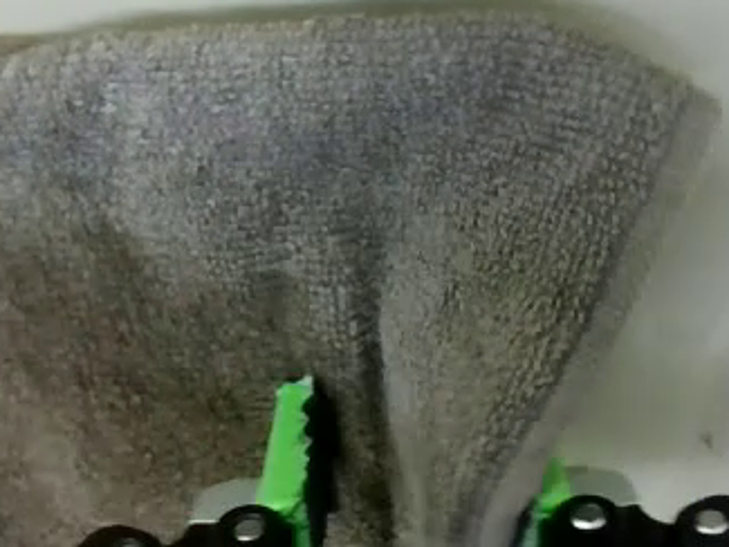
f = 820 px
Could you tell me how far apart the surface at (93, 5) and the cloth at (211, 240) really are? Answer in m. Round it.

about 0.05m

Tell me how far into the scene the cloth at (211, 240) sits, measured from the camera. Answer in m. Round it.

about 0.13m

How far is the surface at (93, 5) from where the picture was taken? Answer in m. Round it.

about 0.14m

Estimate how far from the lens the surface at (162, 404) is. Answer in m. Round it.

about 0.15m

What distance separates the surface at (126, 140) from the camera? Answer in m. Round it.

about 0.13m

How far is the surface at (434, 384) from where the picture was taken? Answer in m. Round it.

about 0.13m

